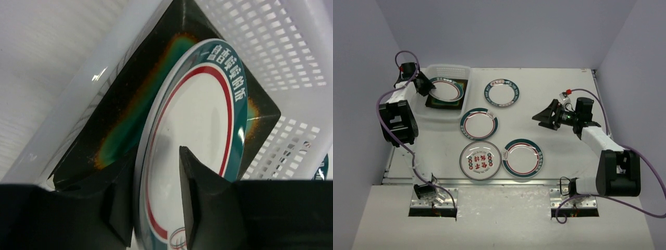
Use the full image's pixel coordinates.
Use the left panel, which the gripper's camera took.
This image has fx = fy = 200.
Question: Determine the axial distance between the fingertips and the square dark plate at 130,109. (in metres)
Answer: I'd say 0.045 metres.

